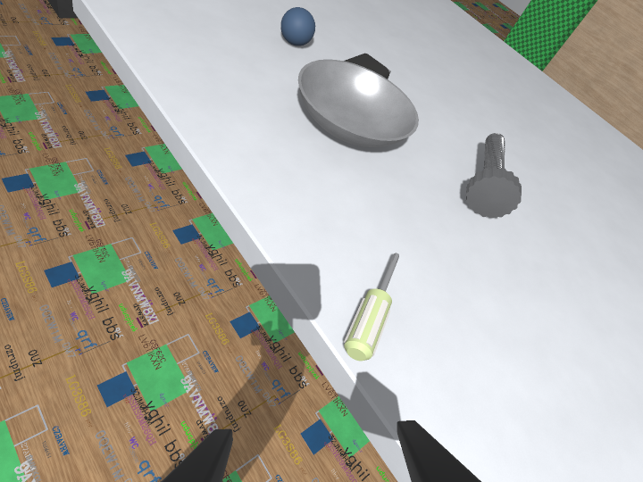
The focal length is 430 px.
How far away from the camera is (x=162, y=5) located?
0.46 meters

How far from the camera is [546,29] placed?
2.23m

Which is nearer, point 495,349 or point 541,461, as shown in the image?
point 541,461

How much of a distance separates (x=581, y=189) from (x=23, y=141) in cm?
161.3

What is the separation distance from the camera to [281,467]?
1.07 metres

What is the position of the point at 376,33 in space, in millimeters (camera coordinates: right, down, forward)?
(77, -292, 600)

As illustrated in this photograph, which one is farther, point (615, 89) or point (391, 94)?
point (615, 89)

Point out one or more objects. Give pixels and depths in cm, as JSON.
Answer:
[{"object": "screwdriver", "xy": [371, 319], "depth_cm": 27.1}, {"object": "bowl", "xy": [356, 103], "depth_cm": 45.5}, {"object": "bolt", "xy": [494, 183], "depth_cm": 38.3}, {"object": "ball", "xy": [297, 26], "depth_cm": 47.0}]

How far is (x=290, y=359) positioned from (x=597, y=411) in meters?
1.01

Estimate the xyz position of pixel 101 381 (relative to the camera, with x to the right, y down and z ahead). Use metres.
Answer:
(-0.545, 0.348, 1.056)

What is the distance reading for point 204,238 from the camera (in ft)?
4.65

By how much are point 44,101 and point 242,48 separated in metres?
1.47

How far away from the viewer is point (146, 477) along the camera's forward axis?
96.6cm

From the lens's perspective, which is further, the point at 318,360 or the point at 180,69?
the point at 180,69

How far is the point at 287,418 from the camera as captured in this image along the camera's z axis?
114.7 cm

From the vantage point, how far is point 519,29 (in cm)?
232.7

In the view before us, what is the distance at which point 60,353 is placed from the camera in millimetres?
1065

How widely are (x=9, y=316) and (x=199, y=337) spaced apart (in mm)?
470
